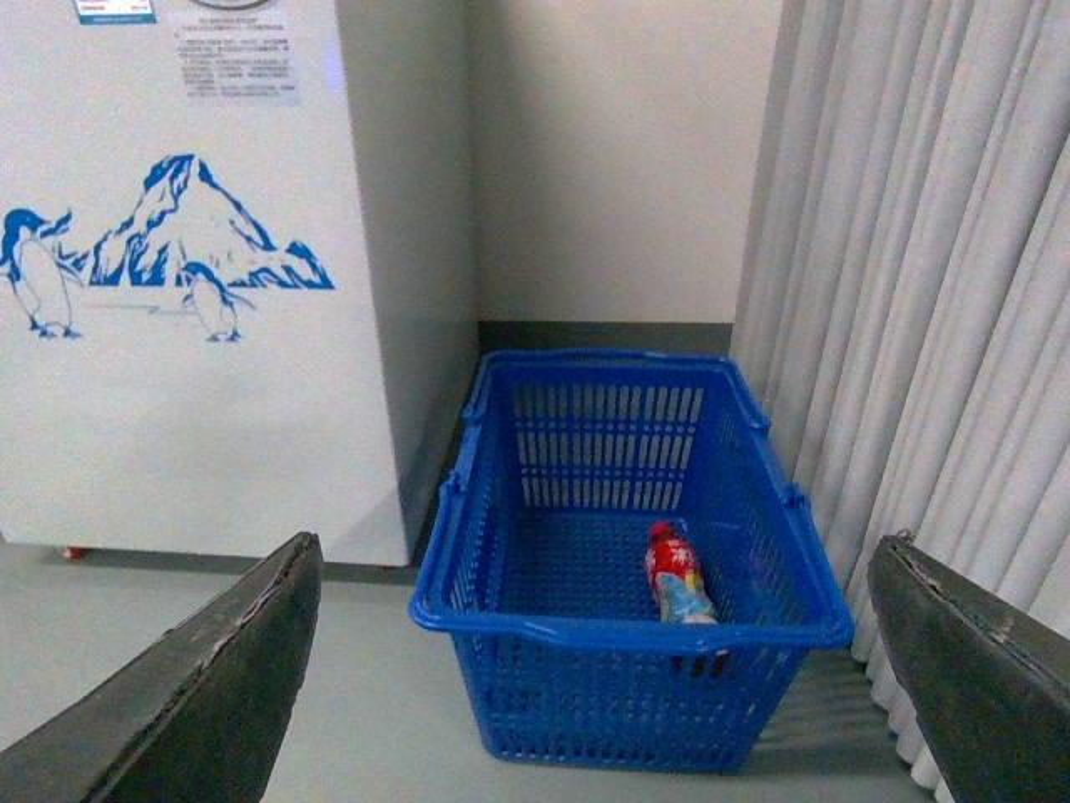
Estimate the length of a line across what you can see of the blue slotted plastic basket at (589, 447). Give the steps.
True size ≈ 32.6 cm
Opposite edges: (429, 546), (829, 573)
Size in the image = √((829 − 429)² + (573 − 546)²) = 401 px
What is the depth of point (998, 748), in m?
0.08
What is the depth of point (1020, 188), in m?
0.43
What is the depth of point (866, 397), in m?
0.66
